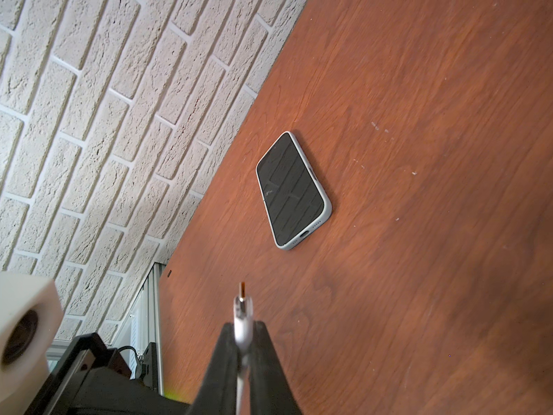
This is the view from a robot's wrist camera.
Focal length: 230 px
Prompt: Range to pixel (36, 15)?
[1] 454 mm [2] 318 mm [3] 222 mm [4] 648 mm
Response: 2

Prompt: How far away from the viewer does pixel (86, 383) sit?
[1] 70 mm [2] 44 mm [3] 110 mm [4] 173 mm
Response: 3

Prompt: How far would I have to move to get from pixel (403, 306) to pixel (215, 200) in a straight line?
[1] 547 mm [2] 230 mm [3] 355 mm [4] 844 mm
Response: 3

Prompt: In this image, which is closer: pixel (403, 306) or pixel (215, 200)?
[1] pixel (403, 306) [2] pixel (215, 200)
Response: 1

